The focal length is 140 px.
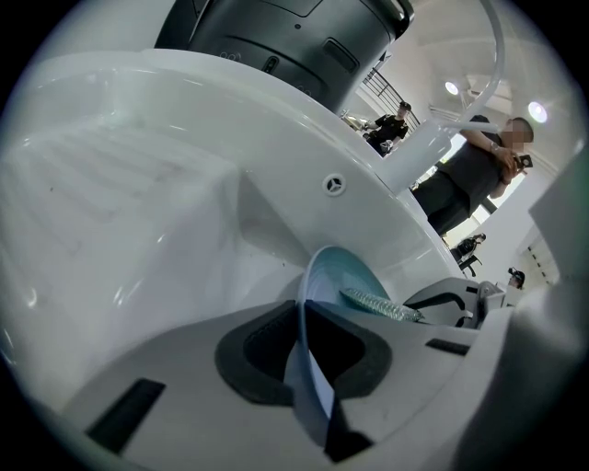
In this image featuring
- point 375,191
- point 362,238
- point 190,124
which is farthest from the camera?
point 362,238

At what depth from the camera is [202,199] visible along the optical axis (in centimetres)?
7.9

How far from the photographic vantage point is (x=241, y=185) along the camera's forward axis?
13.6 centimetres

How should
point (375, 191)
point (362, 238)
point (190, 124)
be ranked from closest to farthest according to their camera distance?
1. point (190, 124)
2. point (375, 191)
3. point (362, 238)

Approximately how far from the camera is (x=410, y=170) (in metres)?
0.153

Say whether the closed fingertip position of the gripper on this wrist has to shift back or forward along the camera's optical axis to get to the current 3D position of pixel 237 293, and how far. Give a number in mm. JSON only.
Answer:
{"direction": "forward", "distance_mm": 27}

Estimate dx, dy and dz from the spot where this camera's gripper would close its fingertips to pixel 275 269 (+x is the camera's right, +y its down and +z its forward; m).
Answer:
(-0.038, -0.005, 0.072)

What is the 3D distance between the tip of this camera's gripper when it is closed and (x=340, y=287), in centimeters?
8.9

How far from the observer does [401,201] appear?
0.608ft

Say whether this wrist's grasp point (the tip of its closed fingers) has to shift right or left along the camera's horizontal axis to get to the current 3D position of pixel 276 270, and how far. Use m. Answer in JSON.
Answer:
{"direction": "left", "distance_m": 0.036}

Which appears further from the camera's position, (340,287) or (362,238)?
(362,238)

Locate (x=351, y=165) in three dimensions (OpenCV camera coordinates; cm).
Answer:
(6.0, -7.7, 14.2)

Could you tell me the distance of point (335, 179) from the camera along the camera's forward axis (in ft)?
0.495

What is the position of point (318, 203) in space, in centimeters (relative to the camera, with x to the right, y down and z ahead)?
(2.6, -3.6, 16.9)

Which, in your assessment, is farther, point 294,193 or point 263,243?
point 263,243

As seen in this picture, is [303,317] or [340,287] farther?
[340,287]

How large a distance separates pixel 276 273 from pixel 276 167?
0.130 metres

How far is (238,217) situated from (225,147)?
0.077 metres

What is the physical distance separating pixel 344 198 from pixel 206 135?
0.547 ft

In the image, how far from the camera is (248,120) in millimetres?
102

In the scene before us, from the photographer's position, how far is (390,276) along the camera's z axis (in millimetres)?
277

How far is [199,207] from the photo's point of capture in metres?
0.077

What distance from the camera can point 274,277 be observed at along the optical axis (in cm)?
17.5

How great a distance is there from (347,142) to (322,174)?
101mm

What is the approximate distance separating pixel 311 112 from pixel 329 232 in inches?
6.97

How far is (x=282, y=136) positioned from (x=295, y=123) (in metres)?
0.018

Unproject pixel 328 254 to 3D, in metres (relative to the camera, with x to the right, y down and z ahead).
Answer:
(0.038, 0.027, 0.172)
